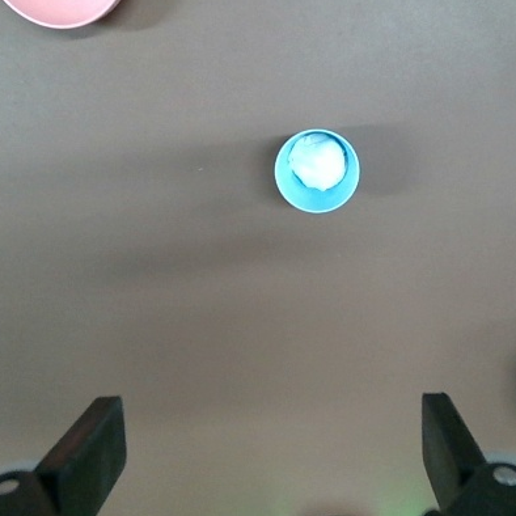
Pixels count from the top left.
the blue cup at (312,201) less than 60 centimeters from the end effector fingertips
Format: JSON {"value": true}
